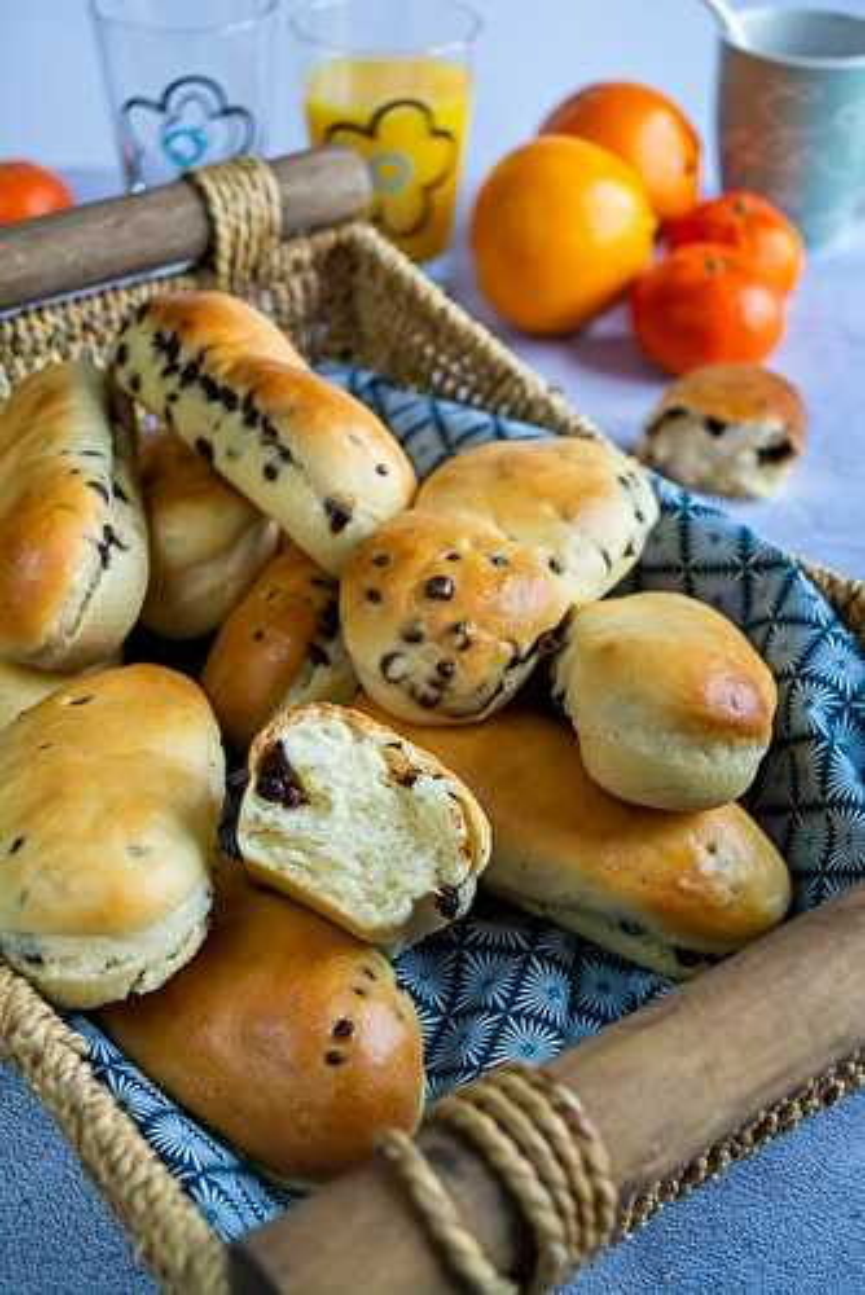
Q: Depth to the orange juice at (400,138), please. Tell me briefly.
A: Around 92 cm.
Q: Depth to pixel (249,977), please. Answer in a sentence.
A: I'd estimate 60 cm.
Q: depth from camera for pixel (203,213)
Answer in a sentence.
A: It's about 77 cm away.
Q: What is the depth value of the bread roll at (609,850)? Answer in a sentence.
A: The camera is 63 cm from the bread roll at (609,850).
